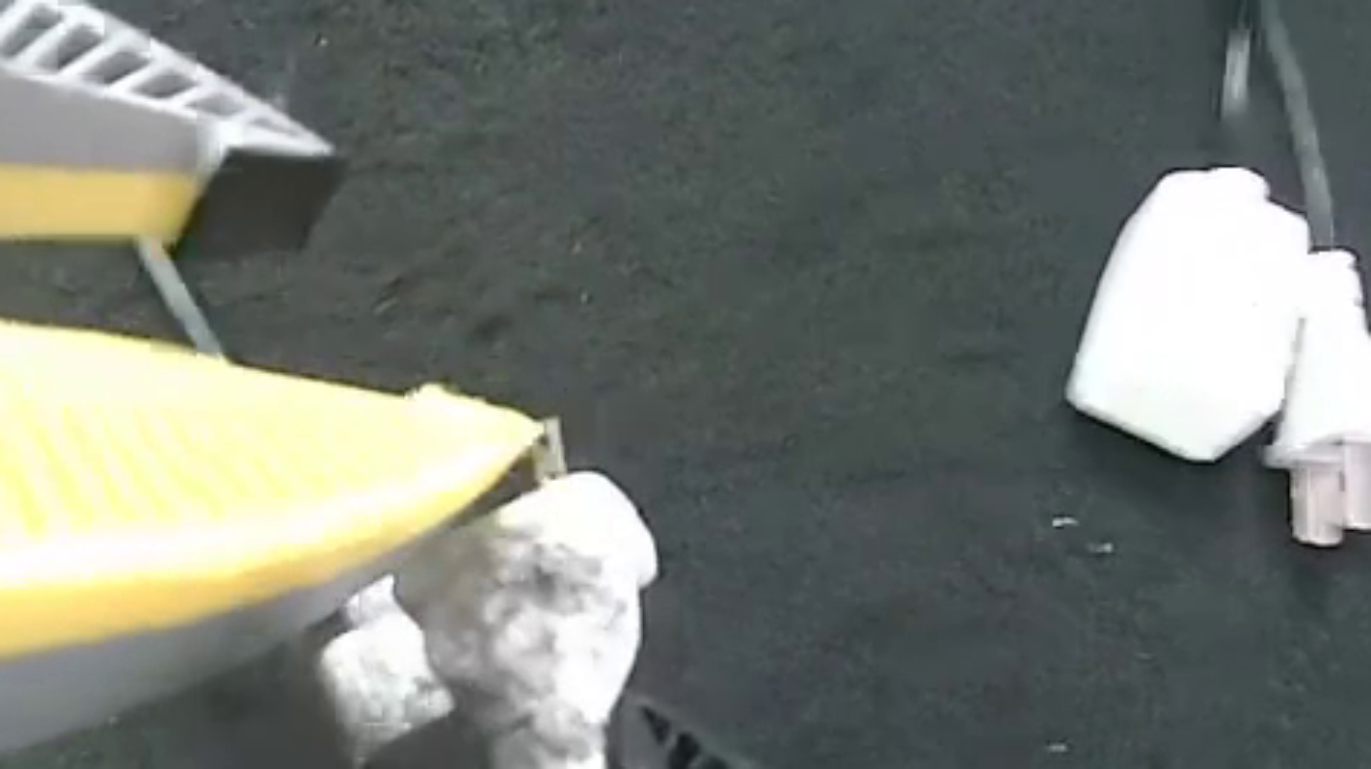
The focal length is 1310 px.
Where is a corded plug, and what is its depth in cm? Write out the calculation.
Pixel: (1337, 432)
Endpoints: (1317, 546), (1366, 317)
Size in the image = sqrt((1366 - 1317)^2 + (546 - 317)^2) = 234 px
Physical size ≈ 4.2 cm
Depth = focal length * physical size / size in the image = 1310 * 4.2 / 234 = 23.5 cm
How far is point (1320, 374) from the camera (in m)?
0.23
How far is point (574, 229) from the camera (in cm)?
24.1
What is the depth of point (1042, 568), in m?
0.23
